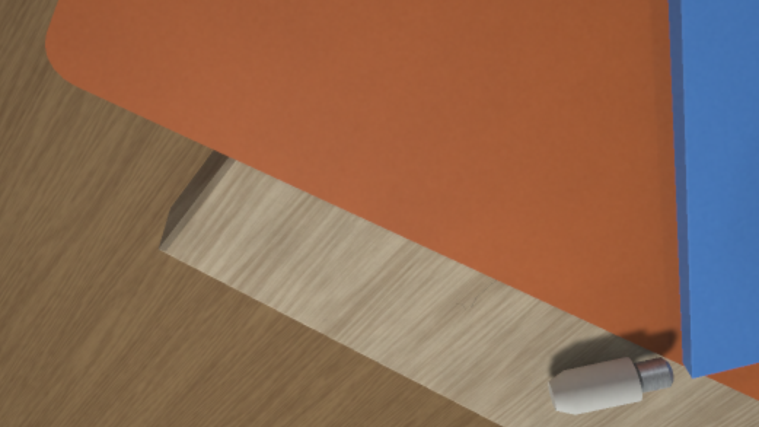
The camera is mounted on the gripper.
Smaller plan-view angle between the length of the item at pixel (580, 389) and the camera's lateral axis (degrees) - 13 deg
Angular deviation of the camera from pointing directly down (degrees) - 35 deg
